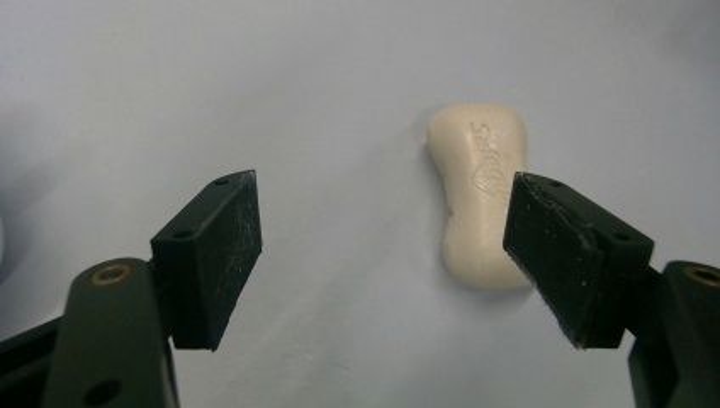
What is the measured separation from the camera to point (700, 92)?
23.1cm

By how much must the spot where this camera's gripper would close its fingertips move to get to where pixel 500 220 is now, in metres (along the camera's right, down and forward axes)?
(0.057, 0.012, 0.055)

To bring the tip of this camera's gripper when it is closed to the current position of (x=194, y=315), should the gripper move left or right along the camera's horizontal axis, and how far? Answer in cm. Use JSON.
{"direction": "left", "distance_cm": 3.9}

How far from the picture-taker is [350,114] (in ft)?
0.693

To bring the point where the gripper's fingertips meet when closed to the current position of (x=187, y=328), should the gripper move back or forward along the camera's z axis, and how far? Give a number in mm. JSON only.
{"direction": "back", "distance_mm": 32}

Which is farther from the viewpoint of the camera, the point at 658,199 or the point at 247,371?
the point at 658,199

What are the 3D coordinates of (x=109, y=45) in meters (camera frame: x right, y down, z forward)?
(-0.150, -0.095, 0.219)

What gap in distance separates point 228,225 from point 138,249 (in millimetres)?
124

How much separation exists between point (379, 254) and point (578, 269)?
11.4 centimetres

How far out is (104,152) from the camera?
0.196m

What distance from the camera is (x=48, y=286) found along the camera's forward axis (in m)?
0.172

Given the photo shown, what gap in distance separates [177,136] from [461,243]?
0.159 meters

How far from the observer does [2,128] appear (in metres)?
0.197

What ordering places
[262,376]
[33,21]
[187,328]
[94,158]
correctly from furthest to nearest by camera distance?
[33,21]
[94,158]
[262,376]
[187,328]

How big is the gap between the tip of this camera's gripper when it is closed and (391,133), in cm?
10.8

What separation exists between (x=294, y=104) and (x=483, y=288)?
140 millimetres

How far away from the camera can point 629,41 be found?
241mm

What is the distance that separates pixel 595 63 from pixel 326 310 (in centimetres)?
22.4

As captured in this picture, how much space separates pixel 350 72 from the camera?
0.220 m

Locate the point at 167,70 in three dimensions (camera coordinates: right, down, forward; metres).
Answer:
(-0.113, -0.078, 0.215)

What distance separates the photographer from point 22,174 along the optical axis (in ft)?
0.622

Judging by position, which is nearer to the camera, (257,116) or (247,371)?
(247,371)

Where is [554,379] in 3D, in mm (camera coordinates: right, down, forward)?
(90, 81, 170)

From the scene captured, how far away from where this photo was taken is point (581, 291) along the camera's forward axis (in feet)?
0.252

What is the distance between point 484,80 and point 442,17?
0.173 ft

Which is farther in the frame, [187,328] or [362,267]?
[362,267]

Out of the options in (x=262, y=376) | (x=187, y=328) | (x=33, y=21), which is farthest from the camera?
(x=33, y=21)
